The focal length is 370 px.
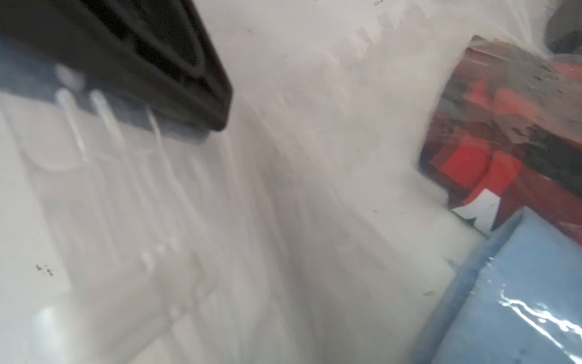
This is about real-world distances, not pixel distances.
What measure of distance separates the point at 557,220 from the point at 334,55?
0.570 feet

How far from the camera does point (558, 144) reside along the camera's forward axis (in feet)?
0.79

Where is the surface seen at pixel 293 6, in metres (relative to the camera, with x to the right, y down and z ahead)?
(-0.001, -0.140, 0.325)

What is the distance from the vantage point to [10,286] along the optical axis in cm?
15.5

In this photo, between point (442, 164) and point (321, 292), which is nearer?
point (321, 292)

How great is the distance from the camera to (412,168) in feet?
0.83

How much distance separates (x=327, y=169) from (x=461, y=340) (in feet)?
0.36

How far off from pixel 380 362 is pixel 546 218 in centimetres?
10.5

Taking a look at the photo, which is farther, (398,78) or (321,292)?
(398,78)

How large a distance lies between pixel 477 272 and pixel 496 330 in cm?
2.7

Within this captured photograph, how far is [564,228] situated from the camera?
0.20 m

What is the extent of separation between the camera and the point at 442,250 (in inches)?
8.85

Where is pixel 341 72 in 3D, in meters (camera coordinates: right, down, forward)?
(0.035, -0.077, 0.292)

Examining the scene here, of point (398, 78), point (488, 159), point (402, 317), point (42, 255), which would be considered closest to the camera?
point (42, 255)

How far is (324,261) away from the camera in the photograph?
8.12 inches

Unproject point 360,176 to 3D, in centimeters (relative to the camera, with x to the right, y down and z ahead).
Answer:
(4.0, -0.3, 24.0)

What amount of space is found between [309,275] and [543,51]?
29.9cm

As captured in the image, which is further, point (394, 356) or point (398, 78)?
point (398, 78)

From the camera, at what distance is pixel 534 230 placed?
0.20m

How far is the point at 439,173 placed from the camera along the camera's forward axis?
0.796 feet

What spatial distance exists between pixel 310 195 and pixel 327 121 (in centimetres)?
5.8

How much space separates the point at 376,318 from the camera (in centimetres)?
19.7

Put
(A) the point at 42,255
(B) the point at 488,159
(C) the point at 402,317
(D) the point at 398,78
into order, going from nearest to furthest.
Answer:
1. (A) the point at 42,255
2. (C) the point at 402,317
3. (B) the point at 488,159
4. (D) the point at 398,78
